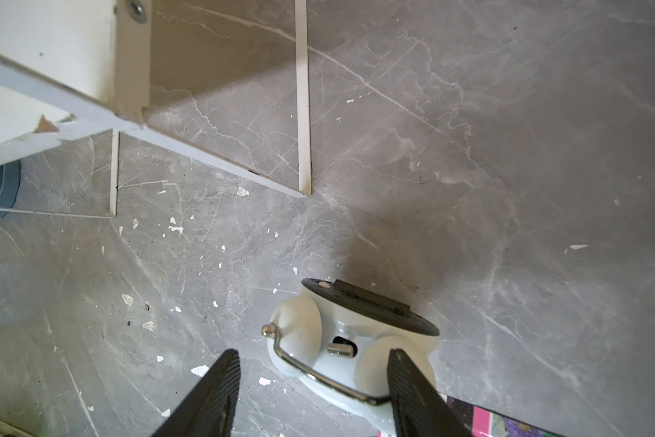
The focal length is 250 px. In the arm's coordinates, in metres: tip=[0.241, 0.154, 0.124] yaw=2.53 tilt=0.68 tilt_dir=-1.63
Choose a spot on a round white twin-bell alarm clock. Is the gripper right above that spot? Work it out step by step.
Round white twin-bell alarm clock: pixel (348, 323)
Spot straight below the gripper: (323, 348)
Gap right in the image ~ 0.009 m
Gap up in the image ~ 0.009 m
Image right, in the arm's axes = (cos(yaw), sin(yaw)) = (cos(2.53), sin(2.53)) = (-0.819, 0.574)
Image up, in the arm's axes = (-sin(yaw), cos(yaw)) = (-0.574, -0.819)
Move = gap right * image right + gap up * image up = 0.009 * (-0.819, 0.574) + 0.009 * (-0.574, -0.819) = (-0.013, -0.002) m
New position = tip + move = (0.241, 0.154) + (-0.013, -0.002) = (0.228, 0.152) m
Distance to move = sqrt((-0.013)**2 + (-0.002)**2) = 0.013 m
Lined up (within 0.02 m)? 0.013 < 0.02, so yes
